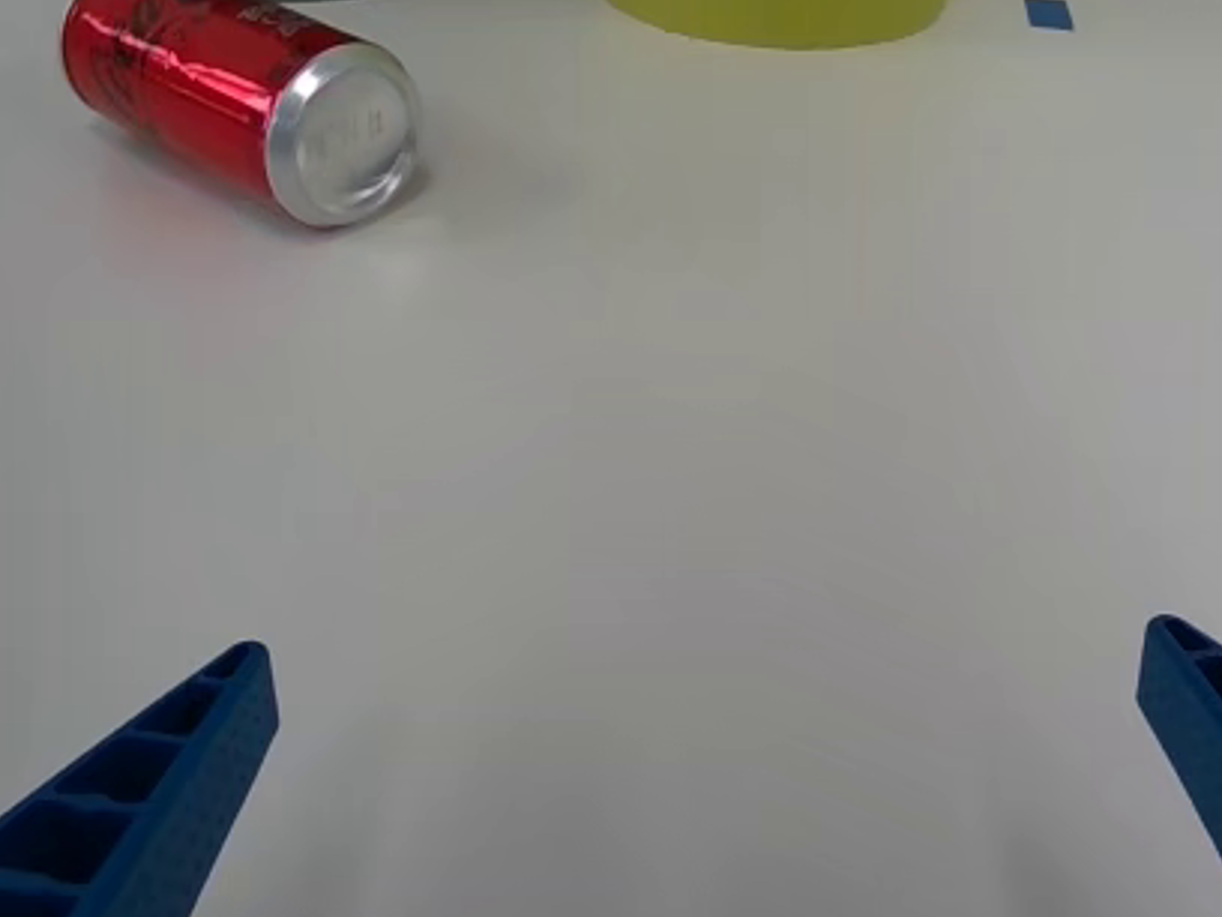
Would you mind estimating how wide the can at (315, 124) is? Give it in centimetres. That'd be about 5.0 cm.
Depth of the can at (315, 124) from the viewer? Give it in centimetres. Depth: 30.6 cm.
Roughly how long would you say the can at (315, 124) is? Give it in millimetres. It measures roughly 109 mm.
